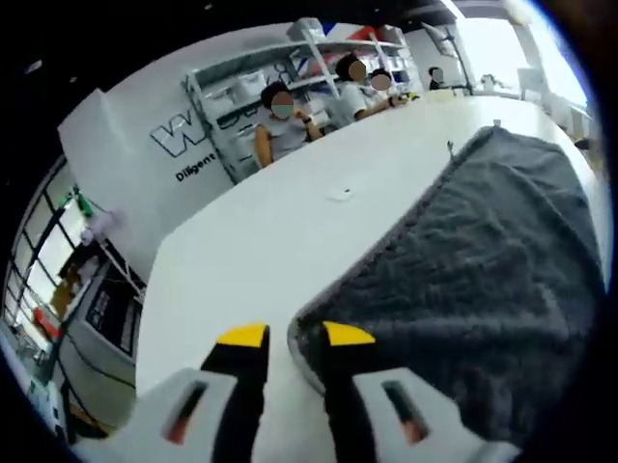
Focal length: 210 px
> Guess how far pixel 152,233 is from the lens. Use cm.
216.2 cm
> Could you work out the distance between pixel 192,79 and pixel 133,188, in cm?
154.2 cm
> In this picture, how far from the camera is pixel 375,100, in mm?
1542 mm
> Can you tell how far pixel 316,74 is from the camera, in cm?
246.3 cm
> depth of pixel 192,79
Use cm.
145.0 cm
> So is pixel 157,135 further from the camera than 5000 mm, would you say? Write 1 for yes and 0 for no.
0
